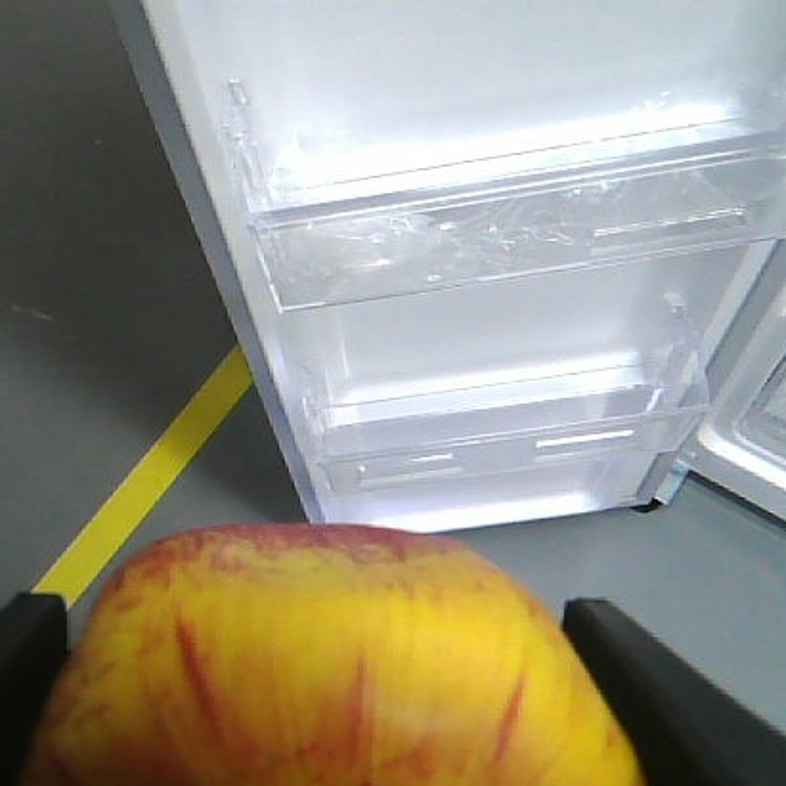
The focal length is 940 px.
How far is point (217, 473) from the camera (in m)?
1.227
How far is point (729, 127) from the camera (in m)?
0.489
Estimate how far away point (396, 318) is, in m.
0.660
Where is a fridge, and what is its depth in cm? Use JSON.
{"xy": [553, 257], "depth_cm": 48.1}
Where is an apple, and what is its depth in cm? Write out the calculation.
Pixel: (314, 721)
Edges: (43, 720), (614, 720)
Size in pixels = 614 − 43 = 571 px
Actual size ≈ 5.2 cm
Distance = focal length × actual size ÷ size in pixels = 940 × 5.2 ÷ 571 = 8.6 cm
